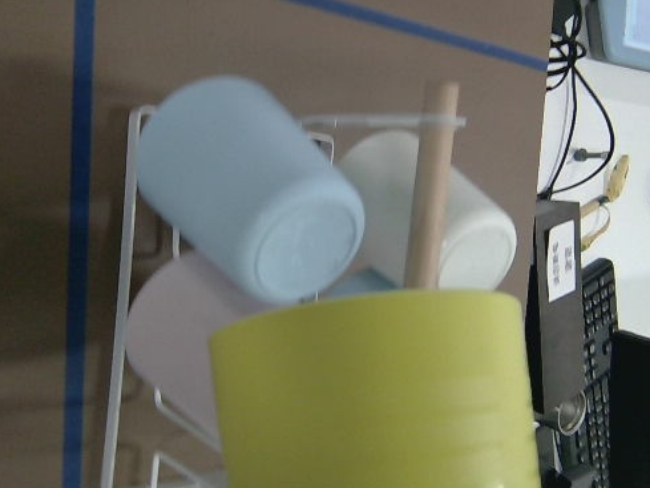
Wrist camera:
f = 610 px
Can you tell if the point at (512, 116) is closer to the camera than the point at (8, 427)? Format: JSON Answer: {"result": false}
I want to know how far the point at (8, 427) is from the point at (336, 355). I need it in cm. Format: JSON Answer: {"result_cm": 28.0}
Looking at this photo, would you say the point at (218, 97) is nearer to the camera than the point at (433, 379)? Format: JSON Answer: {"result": false}
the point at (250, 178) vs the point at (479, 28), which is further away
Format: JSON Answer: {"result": "point at (479, 28)"}
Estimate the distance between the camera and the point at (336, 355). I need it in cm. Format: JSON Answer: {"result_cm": 11.5}
